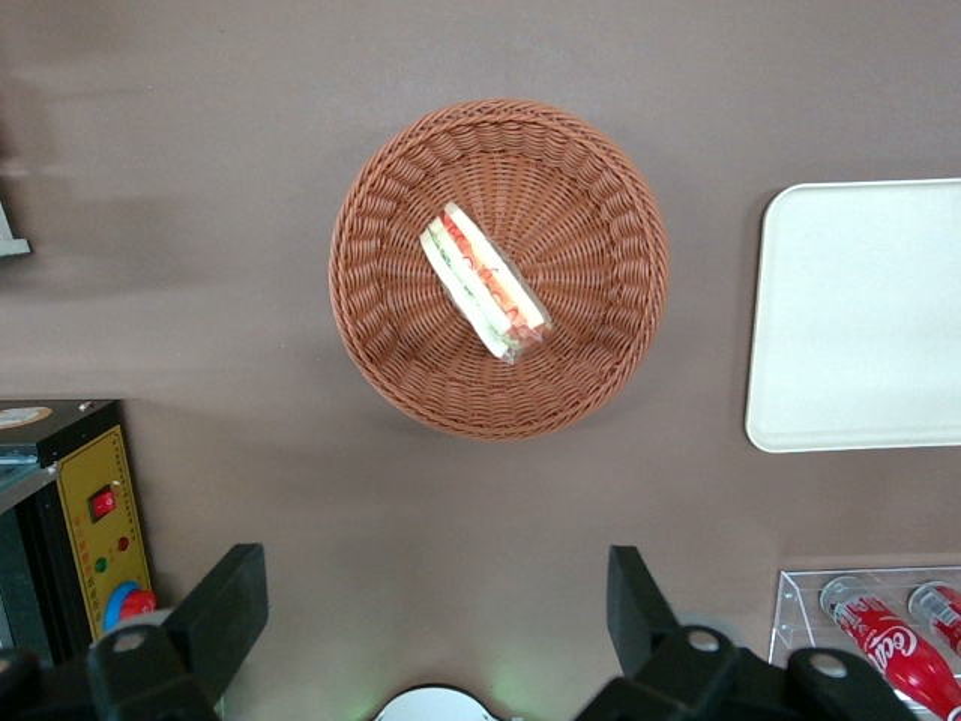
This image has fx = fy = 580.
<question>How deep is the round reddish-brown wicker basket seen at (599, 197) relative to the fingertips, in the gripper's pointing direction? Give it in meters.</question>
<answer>Approx. 0.38 meters.</answer>
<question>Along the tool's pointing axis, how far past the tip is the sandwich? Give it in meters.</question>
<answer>0.32 meters from the fingertips.</answer>
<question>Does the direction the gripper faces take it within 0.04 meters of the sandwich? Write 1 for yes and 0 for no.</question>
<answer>0</answer>
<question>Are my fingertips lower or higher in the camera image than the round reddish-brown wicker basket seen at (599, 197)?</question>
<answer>The fingertips are lower in the camera image.</answer>
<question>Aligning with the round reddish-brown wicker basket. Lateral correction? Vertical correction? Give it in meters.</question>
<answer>Move the gripper 0.12 meters to the right and 0.14 meters up.</answer>
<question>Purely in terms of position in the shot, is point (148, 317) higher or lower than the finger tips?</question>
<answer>Point (148, 317) is higher in the shot.</answer>
